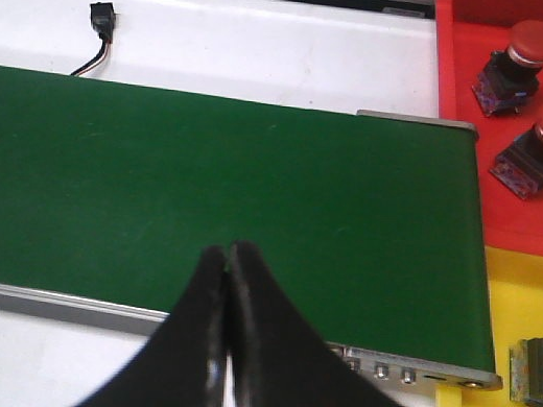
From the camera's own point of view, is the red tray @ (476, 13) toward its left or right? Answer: right
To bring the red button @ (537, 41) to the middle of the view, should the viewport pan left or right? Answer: right
